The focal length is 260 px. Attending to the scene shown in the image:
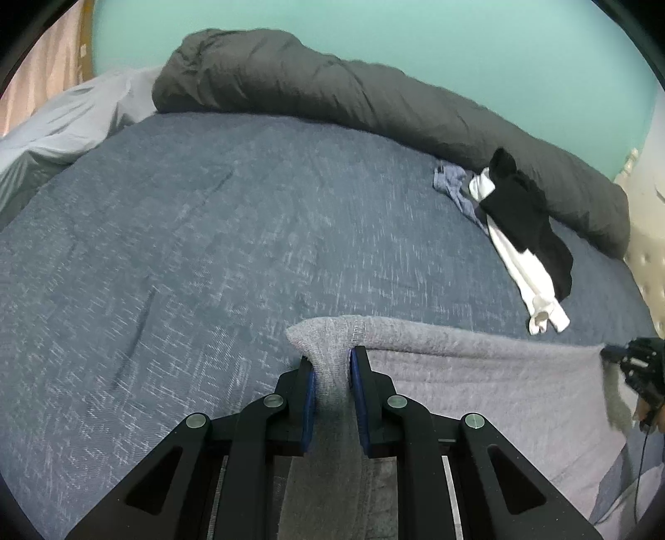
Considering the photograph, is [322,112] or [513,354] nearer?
[513,354]

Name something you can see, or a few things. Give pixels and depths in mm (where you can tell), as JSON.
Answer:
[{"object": "blue-grey flecked bedspread", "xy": [207, 249], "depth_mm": 226}, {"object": "rolled dark grey duvet", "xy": [374, 104], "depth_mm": 464}, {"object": "turquoise wall", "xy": [374, 37]}]

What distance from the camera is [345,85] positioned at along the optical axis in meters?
0.45

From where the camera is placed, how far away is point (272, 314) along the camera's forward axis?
0.652ft

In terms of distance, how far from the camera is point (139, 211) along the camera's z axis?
0.780ft

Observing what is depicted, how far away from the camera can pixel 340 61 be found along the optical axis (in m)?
0.49

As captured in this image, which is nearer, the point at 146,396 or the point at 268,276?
the point at 146,396

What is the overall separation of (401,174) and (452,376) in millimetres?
375

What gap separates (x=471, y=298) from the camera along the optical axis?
259 mm

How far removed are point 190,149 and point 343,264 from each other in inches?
13.88

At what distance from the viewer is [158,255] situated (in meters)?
0.21

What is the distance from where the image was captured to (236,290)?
0.20 m

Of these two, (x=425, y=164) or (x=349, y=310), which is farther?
(x=425, y=164)

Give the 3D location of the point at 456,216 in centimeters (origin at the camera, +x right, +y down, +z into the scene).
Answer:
(20.0, -10.8, 37.5)

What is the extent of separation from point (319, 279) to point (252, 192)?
16.0 cm

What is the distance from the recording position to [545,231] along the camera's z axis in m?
0.39

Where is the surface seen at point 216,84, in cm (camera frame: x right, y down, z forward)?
(-27.9, -47.2, 42.7)

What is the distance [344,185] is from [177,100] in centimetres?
53.4
